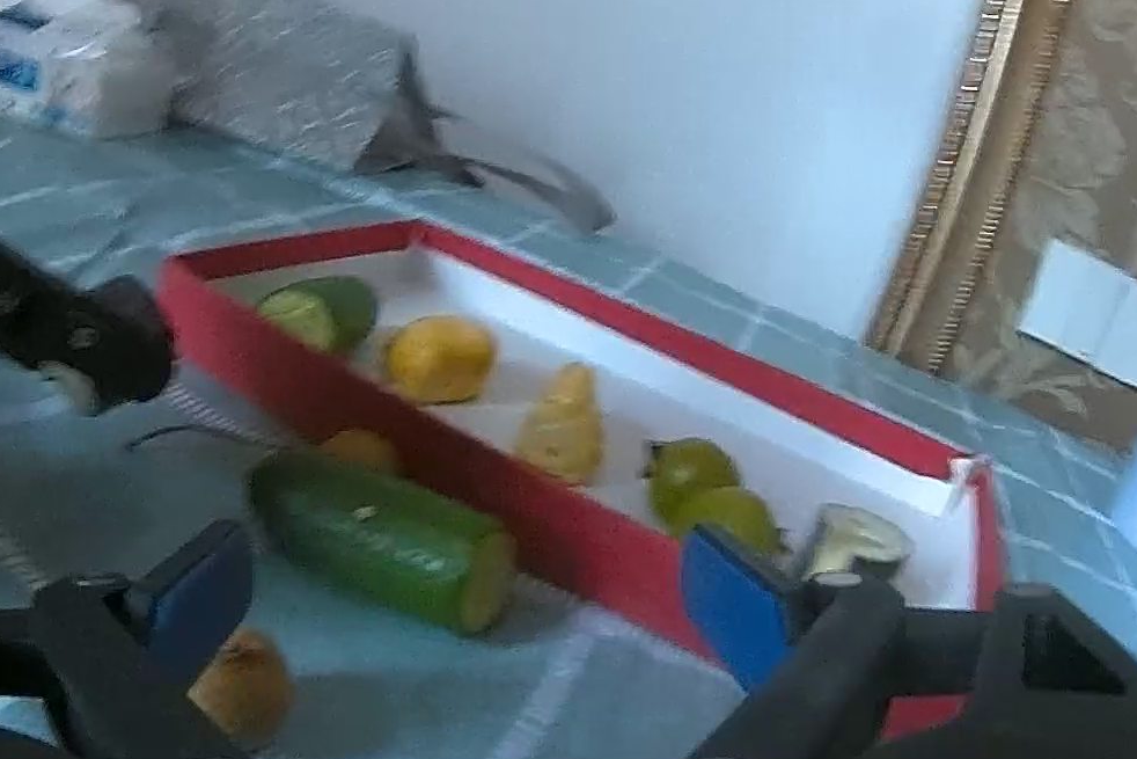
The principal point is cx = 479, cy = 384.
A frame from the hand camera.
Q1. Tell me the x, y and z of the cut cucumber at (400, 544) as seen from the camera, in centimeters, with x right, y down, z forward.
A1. (-1.7, 5.5, 21.5)

